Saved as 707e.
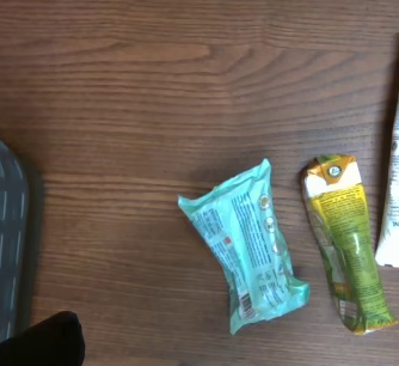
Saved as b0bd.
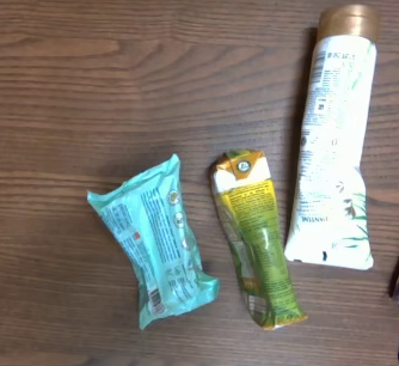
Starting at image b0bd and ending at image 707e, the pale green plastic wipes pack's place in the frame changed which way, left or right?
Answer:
right
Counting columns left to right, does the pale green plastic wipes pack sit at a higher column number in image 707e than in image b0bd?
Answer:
yes
